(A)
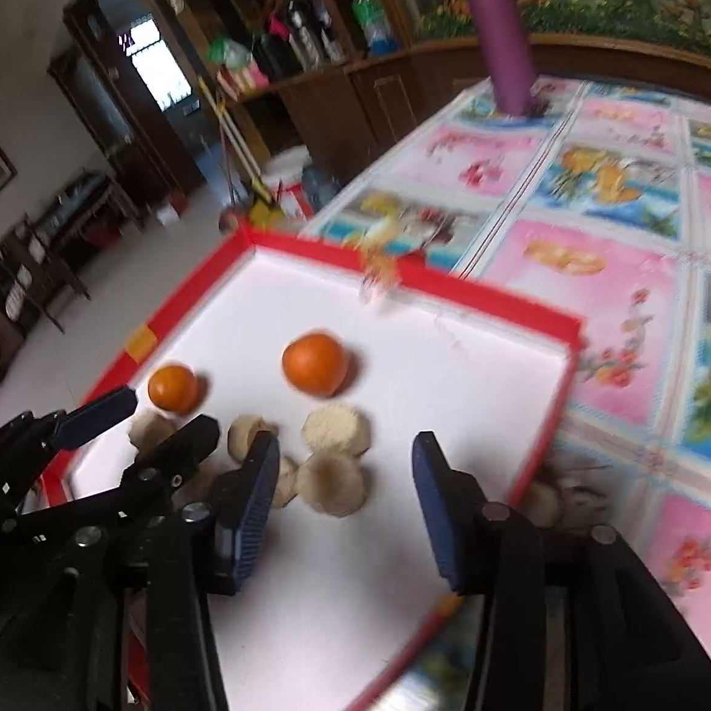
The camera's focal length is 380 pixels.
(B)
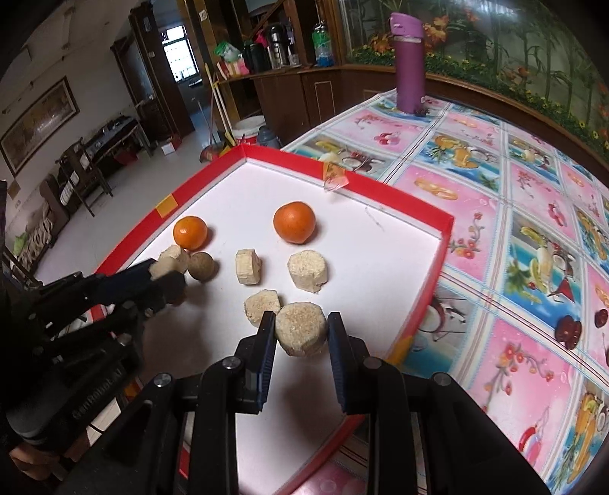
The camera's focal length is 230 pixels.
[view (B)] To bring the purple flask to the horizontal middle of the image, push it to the left.
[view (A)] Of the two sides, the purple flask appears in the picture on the right.
